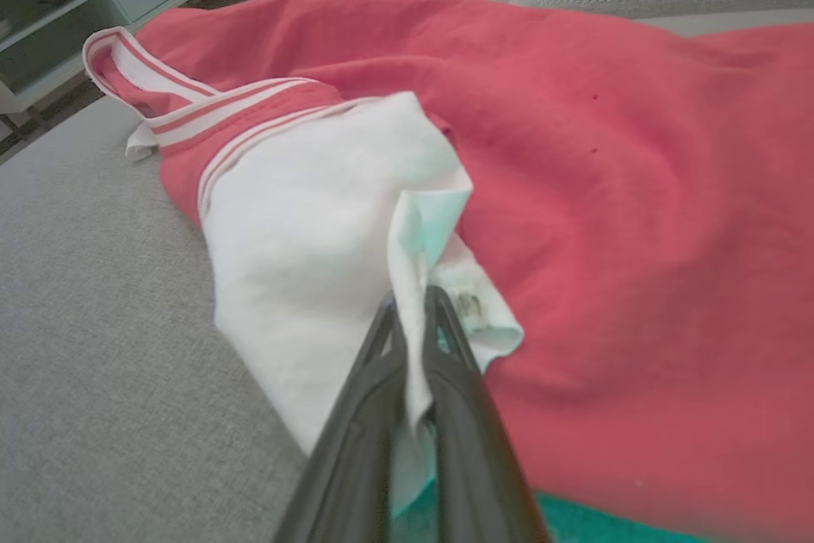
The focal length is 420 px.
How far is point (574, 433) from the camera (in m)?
0.082
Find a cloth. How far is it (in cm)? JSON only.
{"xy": [335, 182], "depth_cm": 10.7}
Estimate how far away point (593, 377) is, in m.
0.086
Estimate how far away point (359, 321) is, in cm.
9.4
